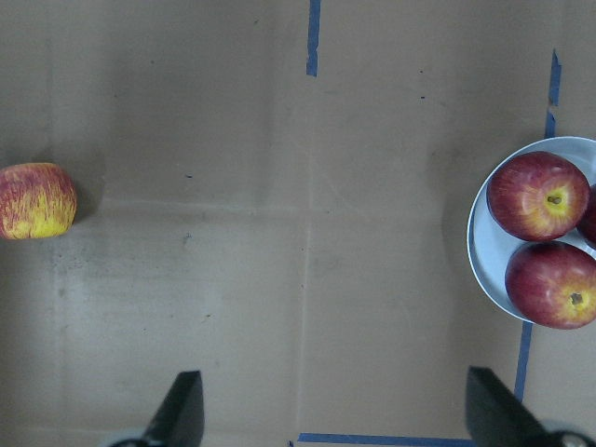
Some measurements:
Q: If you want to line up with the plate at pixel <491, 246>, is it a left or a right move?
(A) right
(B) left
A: A
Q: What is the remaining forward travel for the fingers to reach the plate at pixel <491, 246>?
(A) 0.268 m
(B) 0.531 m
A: A
